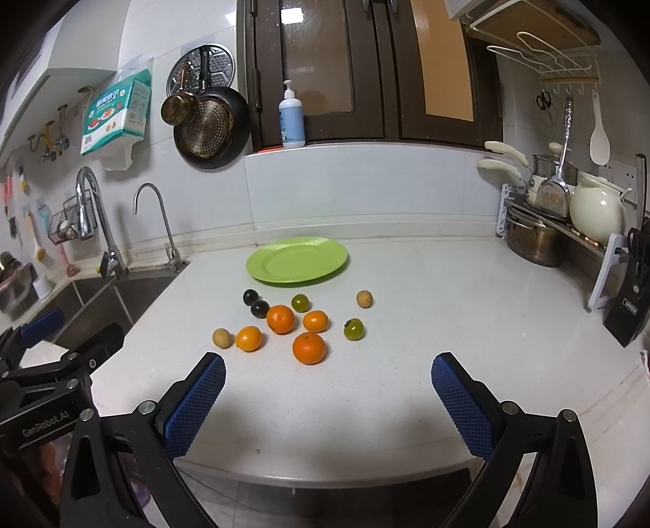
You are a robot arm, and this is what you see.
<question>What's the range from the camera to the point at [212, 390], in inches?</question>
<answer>Approximately 3.6 inches</answer>
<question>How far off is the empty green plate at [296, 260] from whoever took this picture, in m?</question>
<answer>Approximately 0.549 metres</answer>
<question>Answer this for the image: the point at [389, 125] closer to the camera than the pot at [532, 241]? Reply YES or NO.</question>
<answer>NO</answer>
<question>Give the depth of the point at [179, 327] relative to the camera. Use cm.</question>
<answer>Approximately 36.9 centimetres</answer>
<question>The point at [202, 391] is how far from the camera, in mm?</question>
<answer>Approximately 83 millimetres</answer>
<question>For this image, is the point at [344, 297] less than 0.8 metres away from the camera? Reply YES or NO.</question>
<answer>YES</answer>
